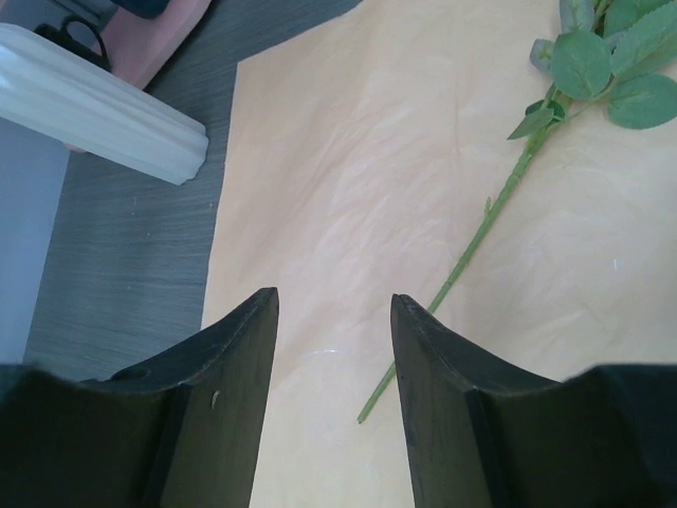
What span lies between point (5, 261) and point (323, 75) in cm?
64.6

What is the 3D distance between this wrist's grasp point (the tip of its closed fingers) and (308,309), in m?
0.212

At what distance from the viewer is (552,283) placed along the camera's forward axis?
0.256 meters

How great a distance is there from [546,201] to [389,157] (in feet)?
0.416

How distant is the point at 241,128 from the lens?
458 mm

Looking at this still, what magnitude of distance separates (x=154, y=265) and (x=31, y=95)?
0.711 feet

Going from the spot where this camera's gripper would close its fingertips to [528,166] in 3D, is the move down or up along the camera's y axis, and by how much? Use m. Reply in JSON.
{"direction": "up", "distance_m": 0.076}

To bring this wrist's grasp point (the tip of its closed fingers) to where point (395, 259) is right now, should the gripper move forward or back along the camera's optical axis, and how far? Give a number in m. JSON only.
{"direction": "forward", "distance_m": 0.171}

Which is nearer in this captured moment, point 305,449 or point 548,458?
point 548,458

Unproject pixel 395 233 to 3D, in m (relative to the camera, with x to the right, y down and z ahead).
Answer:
(0.043, -0.016, 0.325)

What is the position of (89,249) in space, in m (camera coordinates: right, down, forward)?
(-0.369, -0.006, 0.604)

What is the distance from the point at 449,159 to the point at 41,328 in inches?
26.30

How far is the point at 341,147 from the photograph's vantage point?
37.1 centimetres

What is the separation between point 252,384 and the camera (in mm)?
109

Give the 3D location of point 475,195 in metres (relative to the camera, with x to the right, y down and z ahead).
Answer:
(0.096, -0.041, 0.294)

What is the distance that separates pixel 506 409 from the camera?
0.047m

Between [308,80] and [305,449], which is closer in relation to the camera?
[305,449]

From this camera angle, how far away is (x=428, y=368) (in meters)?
0.086

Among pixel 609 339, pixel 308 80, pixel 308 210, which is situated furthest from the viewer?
pixel 308 80

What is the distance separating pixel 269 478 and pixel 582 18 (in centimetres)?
40.1

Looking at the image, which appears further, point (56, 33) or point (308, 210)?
point (56, 33)

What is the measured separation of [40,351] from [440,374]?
736 mm

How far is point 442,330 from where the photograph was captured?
0.104 meters

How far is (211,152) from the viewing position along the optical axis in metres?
0.482

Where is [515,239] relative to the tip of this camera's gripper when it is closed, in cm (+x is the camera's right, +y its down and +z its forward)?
(11.9, -2.7, 12.4)

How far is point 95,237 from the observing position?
0.599m

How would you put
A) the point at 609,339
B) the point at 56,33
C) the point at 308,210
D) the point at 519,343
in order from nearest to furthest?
the point at 609,339, the point at 519,343, the point at 308,210, the point at 56,33
